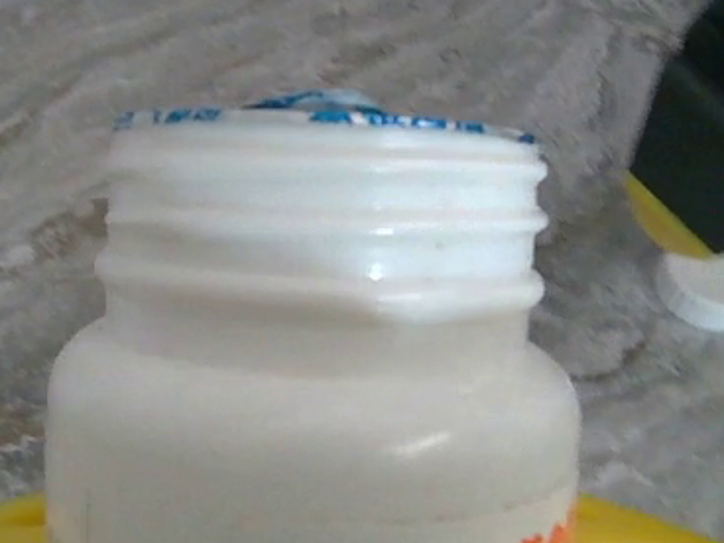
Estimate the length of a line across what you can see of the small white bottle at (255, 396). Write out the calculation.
Real size: about 4.3 cm
Edge pixels: (50, 396), (575, 396)
Size in the image = 575 - 50 = 525 px
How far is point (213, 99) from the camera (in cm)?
43.1
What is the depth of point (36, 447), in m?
0.289
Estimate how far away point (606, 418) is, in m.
0.290
